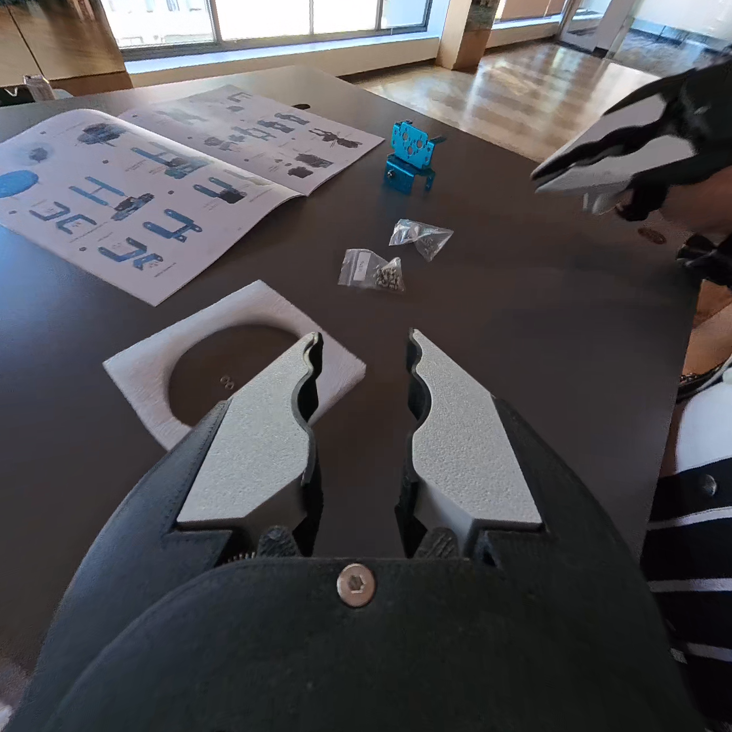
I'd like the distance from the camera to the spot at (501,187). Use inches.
17 in
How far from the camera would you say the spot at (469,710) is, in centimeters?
4 cm
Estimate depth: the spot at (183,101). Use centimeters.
46 cm
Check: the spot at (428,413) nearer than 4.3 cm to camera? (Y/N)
N
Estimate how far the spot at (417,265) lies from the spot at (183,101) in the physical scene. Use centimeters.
45 cm
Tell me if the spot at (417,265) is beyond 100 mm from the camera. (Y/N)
Y
